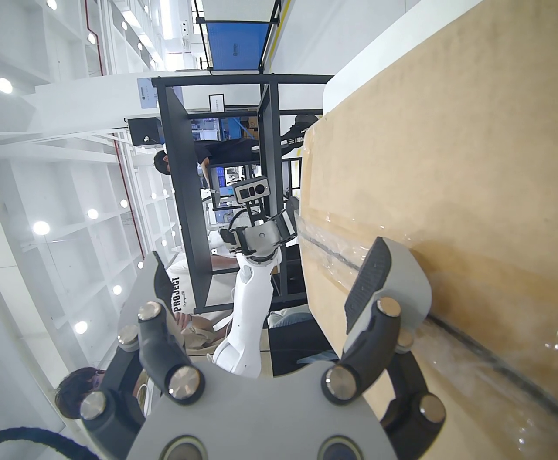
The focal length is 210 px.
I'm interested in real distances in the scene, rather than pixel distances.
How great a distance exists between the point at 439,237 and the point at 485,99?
5.6cm

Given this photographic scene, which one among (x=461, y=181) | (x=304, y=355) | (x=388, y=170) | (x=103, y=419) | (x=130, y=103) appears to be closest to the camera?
(x=103, y=419)

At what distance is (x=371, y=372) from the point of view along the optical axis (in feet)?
0.21

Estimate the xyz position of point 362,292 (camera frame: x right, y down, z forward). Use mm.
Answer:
(38, 25, 88)

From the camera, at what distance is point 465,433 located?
0.09 m

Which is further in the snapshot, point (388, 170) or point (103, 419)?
point (388, 170)

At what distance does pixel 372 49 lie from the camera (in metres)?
0.33

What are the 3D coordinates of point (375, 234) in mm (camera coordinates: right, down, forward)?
(69, 2, 136)

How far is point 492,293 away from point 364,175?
96mm

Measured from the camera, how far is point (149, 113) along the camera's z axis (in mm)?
2991

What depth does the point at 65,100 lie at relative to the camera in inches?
106.58

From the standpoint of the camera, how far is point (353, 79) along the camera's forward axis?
39.9 centimetres

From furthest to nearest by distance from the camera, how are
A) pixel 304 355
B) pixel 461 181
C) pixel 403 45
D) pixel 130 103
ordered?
pixel 130 103
pixel 304 355
pixel 403 45
pixel 461 181

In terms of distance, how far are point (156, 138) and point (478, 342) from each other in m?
3.77

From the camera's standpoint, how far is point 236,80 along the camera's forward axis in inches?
23.07

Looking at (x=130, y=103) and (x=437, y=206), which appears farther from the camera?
(x=130, y=103)

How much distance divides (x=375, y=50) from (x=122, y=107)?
380.7cm

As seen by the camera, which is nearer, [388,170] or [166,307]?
[166,307]

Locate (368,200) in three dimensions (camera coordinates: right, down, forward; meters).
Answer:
(0.066, -0.021, 0.142)

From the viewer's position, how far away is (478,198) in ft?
0.24

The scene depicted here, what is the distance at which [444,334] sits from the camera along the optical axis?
94 mm

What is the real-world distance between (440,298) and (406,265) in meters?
0.03

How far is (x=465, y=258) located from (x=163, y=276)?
0.434 feet
